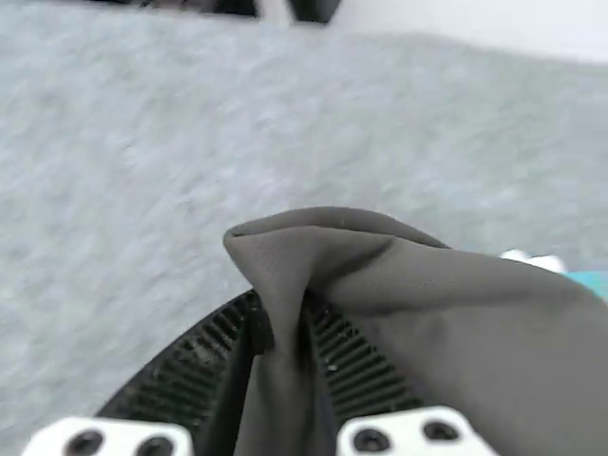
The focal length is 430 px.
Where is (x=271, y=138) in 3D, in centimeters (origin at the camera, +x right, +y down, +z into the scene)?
(-1.5, -5.7, 29.1)

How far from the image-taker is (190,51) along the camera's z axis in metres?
0.293

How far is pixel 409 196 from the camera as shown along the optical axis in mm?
311

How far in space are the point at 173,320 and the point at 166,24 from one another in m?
0.199

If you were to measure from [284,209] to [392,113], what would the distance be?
0.418 feet

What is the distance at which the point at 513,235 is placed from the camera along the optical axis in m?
0.330

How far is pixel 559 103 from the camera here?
1.343ft

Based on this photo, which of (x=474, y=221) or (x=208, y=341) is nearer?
(x=208, y=341)

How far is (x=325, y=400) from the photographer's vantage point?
0.085 meters

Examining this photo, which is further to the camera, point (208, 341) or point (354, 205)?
point (354, 205)

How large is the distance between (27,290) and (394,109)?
0.892ft

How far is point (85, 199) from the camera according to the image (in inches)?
9.34

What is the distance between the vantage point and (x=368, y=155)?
1.025 feet

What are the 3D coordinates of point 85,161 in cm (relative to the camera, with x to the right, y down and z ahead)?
(-11.7, -3.5, 24.4)

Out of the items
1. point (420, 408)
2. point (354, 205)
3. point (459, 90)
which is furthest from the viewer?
point (459, 90)

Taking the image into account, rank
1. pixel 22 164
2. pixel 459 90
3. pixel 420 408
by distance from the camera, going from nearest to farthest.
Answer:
pixel 420 408
pixel 22 164
pixel 459 90

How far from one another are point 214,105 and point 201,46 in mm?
48

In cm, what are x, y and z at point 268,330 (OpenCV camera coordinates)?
(-0.7, 3.0, 12.2)

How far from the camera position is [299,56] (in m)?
0.324

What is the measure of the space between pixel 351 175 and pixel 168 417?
240mm

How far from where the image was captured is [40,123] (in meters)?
0.244
